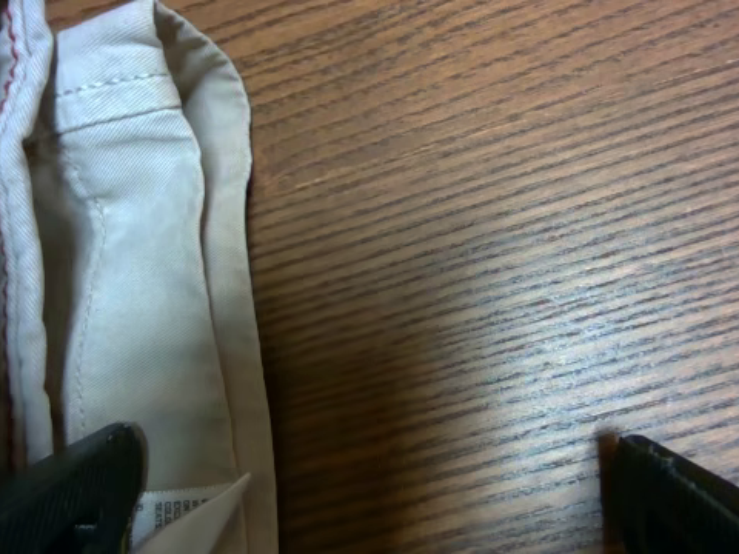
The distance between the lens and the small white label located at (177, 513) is 10.2 centimetres.
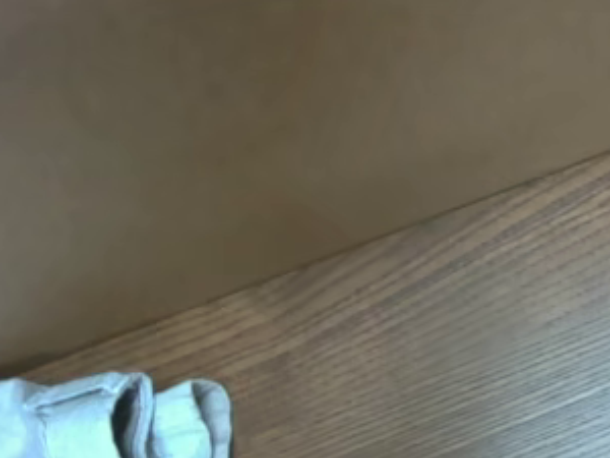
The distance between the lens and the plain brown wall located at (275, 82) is 24.0 centimetres.
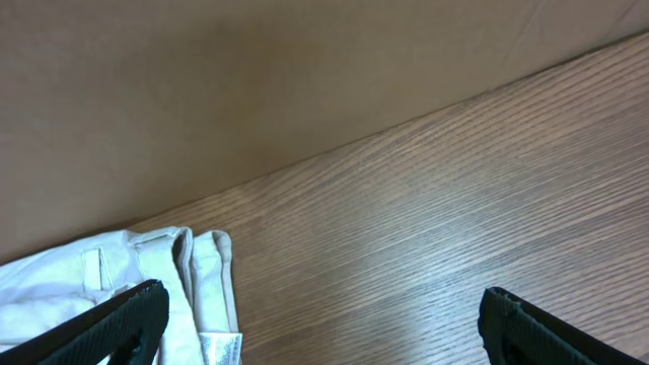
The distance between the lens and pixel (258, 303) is 32.0 centimetres.
